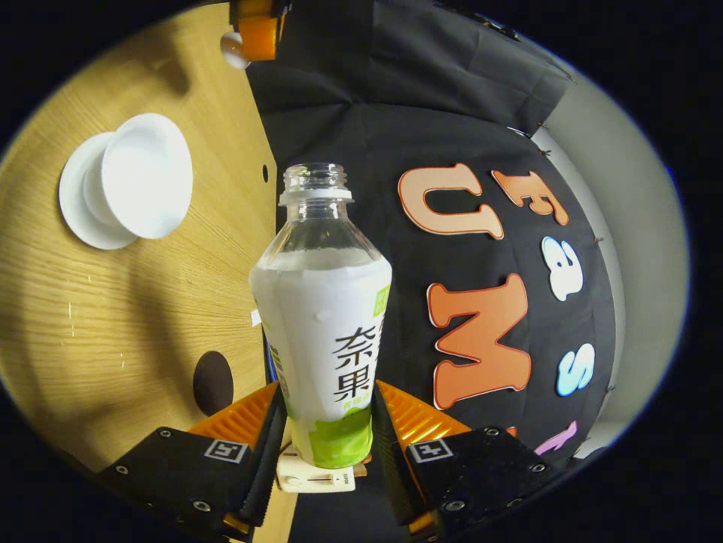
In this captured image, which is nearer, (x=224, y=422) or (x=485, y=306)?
(x=224, y=422)

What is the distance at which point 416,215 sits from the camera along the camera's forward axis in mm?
626

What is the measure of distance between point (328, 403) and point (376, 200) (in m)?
0.613

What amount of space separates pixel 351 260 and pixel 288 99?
33.06 inches

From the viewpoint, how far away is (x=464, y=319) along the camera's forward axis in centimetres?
54.3

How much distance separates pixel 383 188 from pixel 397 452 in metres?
0.671

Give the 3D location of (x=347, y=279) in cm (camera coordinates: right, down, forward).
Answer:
(-0.4, 0.3, 7.6)

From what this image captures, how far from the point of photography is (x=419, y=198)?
643mm

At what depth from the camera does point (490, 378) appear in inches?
19.55

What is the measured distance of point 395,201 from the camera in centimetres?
63.5

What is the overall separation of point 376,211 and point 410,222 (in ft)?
0.306

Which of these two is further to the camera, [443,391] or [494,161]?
[494,161]

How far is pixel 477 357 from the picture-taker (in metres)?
0.513

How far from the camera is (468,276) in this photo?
0.580 metres

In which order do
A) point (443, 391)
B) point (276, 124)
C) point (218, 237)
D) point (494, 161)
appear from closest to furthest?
point (218, 237)
point (443, 391)
point (276, 124)
point (494, 161)

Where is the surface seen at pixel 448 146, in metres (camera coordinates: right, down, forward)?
(0.330, -0.503, 0.721)

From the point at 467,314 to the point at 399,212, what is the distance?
34.5cm

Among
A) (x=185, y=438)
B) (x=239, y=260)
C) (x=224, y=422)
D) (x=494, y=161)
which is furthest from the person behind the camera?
(x=494, y=161)

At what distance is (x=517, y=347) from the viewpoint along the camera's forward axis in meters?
0.526

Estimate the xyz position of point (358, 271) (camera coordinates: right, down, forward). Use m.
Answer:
(-0.001, 0.000, 0.079)

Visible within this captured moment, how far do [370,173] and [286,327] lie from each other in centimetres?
67.4

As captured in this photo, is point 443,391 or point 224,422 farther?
point 443,391

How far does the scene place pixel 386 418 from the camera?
9.5 centimetres
